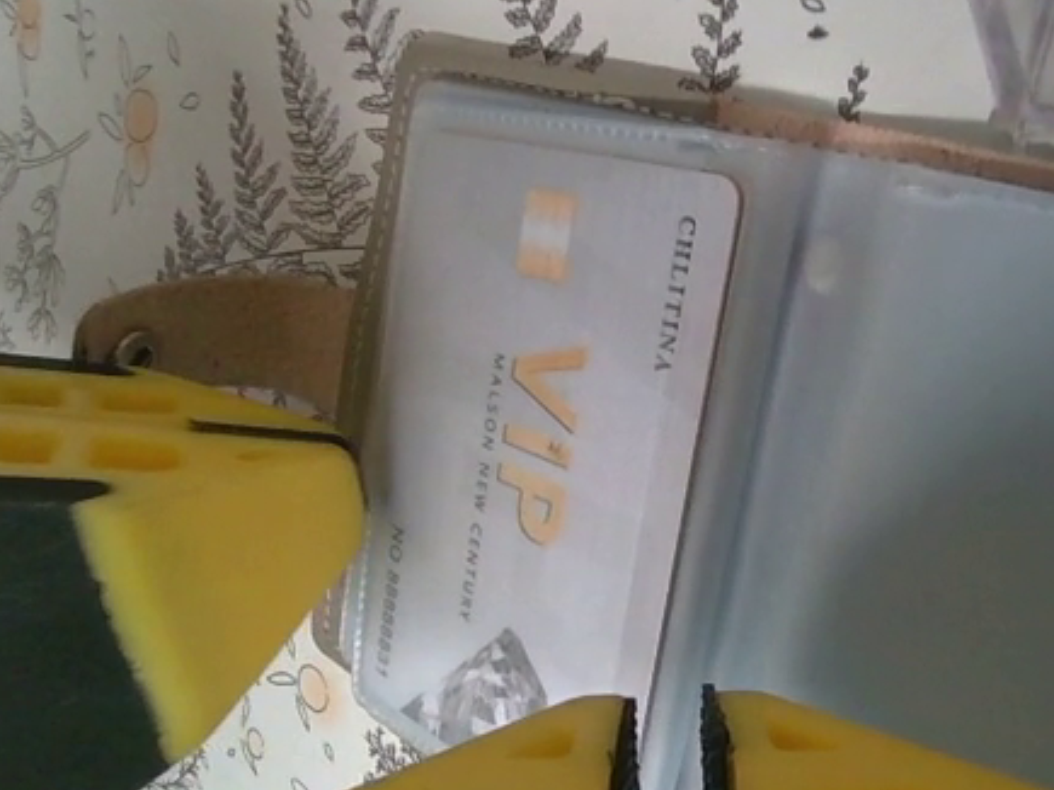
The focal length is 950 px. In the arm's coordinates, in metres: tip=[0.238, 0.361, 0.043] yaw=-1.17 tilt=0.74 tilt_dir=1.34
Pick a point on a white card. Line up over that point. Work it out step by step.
White card: pixel (558, 277)
Going straight down, the gripper lands at: (774, 675)
Gap right in the image ≈ -0.027 m
Gap up in the image ≈ 0.047 m
Image right, in the arm's axes = (cos(yaw), sin(yaw)) = (cos(-1.17), sin(-1.17)) = (0.390, -0.921)
Image up, in the arm's axes = (-sin(yaw), cos(yaw)) = (0.921, 0.390)
Move = gap right × image right + gap up × image up = -0.027 × (0.390, -0.921) + 0.047 × (0.921, 0.390) = (0.033, 0.043) m
Goal = tip + move = (0.238, 0.361) + (0.033, 0.043) = (0.271, 0.404) m
Distance to move = √(0.033² + 0.043²) = 0.054 m
Already lined up (within 0.02 m)? 0.054 ≥ 0.02, so no
